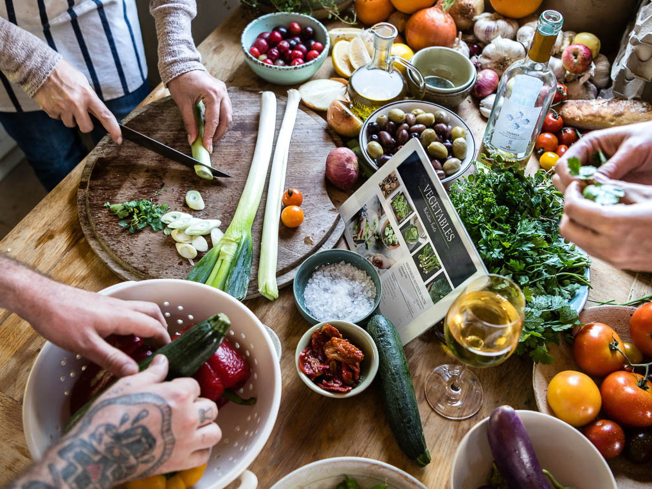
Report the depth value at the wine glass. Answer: 28.9 in
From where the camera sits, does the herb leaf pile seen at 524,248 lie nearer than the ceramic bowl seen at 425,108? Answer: yep
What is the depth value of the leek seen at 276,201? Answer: 39.6 in
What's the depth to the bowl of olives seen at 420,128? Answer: 41.4 in
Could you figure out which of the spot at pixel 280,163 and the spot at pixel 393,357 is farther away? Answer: the spot at pixel 280,163
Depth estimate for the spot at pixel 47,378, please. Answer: 27.6 in
